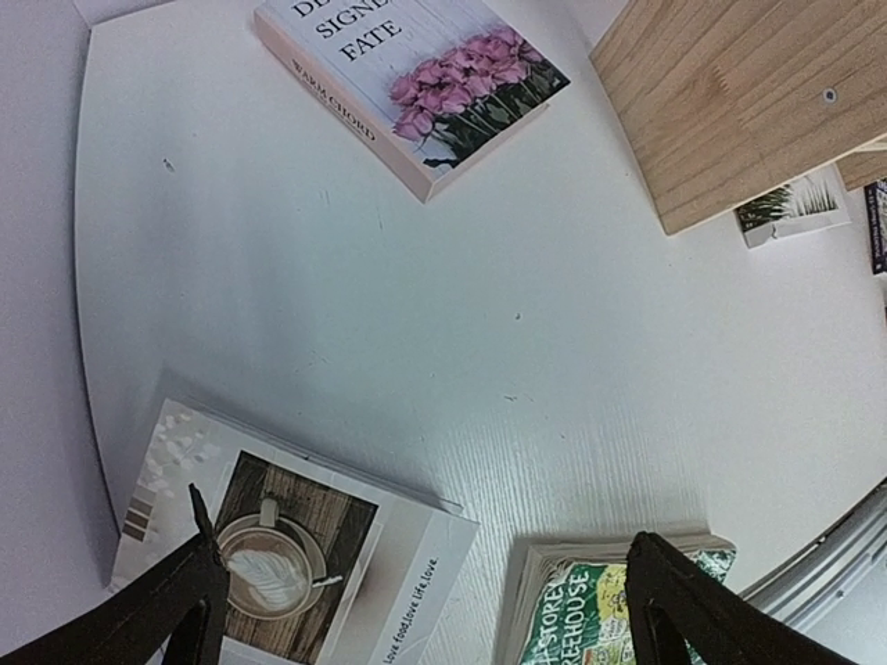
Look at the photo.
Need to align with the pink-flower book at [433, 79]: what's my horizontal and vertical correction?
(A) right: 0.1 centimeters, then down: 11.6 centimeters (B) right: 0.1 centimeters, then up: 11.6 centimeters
B
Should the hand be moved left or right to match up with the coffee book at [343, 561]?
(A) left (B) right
A
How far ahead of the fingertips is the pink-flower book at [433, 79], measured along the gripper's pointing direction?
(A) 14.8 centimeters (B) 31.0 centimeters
B
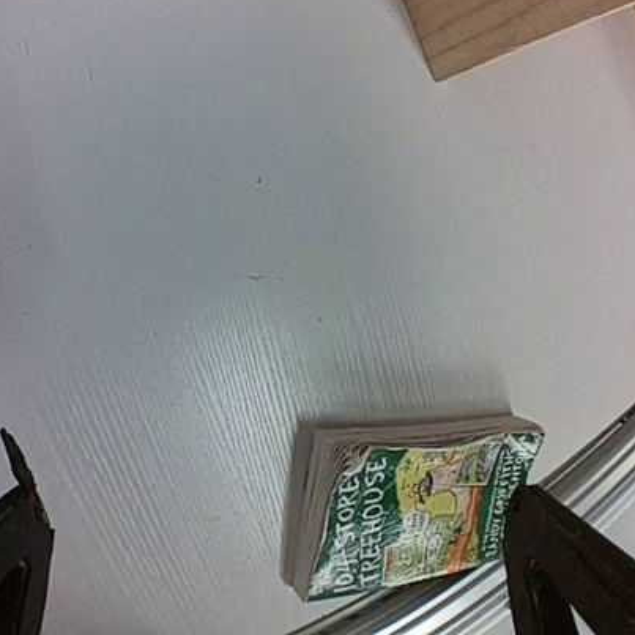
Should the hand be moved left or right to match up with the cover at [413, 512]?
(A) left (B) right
B
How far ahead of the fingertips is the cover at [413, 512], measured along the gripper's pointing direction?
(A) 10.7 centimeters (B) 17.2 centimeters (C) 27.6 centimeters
B
